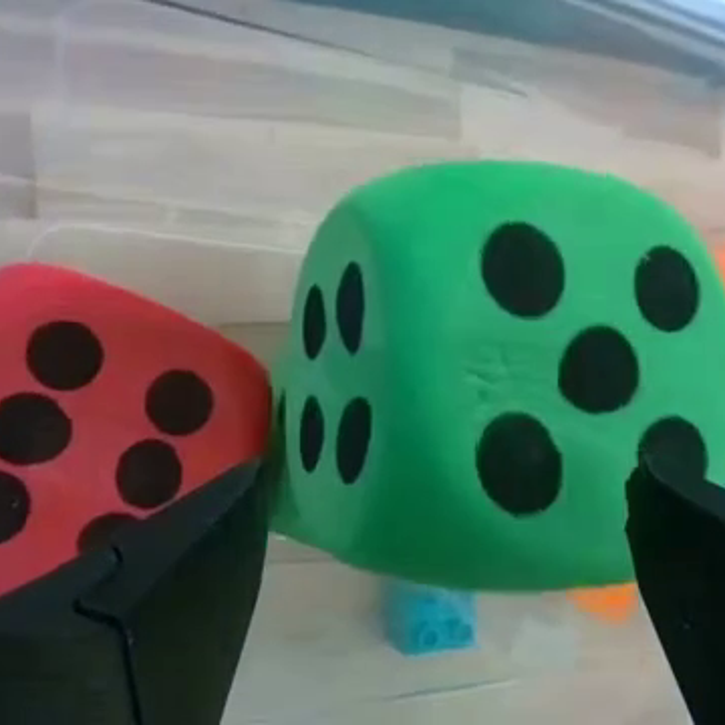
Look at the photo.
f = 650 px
1. Please say which way the green die at column 512, row 351 must be moved horizontally for it to be centred in this photo.
Left
2. The blue block at column 427, row 611 is the goal; which way does the green die at column 512, row 351 move relative to the camera: farther or closer?
Farther
3. Say whether the blue block at column 427, row 611 appears up or down from the green die at column 512, row 351 in the image.
Down
